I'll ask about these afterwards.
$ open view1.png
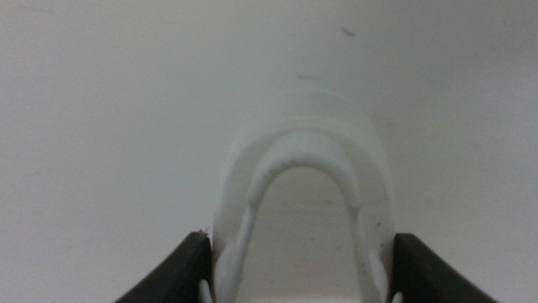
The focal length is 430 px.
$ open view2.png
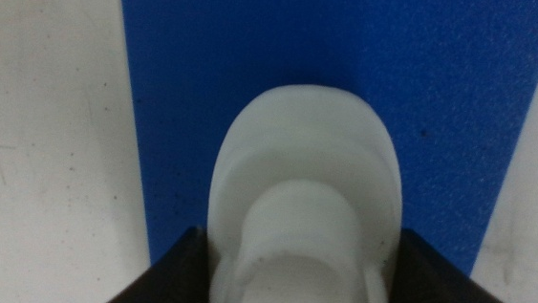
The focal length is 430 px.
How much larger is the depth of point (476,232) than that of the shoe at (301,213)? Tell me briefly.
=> Estimated 0.027 m.
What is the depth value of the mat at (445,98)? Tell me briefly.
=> Close to 0.114 m.
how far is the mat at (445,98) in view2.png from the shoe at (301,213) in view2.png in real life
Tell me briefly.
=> Estimated: 0.050 m.
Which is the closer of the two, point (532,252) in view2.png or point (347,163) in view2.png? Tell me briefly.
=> Going with point (347,163) in view2.png.
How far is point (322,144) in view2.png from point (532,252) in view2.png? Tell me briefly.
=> Around 0.075 m, point to point.
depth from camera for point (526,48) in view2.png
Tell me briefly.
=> 0.106 m from the camera.
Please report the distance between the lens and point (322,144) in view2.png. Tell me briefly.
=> Its depth is about 0.107 m.
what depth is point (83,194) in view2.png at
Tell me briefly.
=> 0.141 m, roughly.
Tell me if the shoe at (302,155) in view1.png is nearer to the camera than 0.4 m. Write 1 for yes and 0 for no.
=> 1
